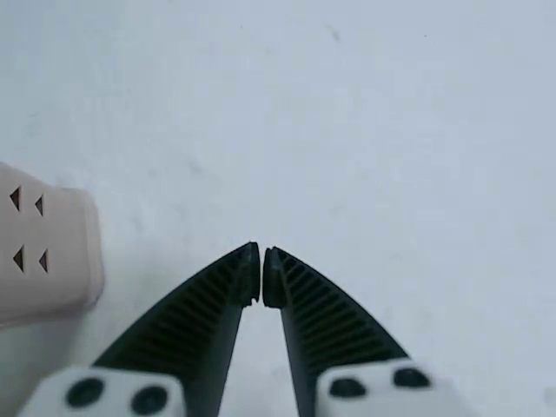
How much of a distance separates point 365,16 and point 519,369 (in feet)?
0.695

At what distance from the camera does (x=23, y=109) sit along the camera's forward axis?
0.246 m

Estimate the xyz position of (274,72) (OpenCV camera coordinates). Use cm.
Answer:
(0.1, -7.8, 23.7)

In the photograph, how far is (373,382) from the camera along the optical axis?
0.075 metres

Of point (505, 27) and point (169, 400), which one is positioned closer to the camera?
point (169, 400)

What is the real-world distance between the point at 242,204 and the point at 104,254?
0.272 ft

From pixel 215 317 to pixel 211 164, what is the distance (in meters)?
0.140

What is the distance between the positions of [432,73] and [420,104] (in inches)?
0.81

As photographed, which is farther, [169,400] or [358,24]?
[358,24]

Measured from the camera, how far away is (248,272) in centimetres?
12.4

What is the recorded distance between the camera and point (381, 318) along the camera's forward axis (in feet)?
0.679

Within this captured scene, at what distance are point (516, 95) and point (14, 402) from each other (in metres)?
0.324

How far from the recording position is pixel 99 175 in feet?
0.764

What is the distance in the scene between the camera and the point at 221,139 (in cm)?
23.1

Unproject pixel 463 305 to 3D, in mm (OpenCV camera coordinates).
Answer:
(98, 53, 204)

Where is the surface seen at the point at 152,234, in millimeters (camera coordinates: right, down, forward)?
(-68, 18, 224)

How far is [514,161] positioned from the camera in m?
0.216

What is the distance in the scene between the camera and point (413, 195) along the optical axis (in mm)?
217

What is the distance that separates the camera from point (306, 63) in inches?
9.31

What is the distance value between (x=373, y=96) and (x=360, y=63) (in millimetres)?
22
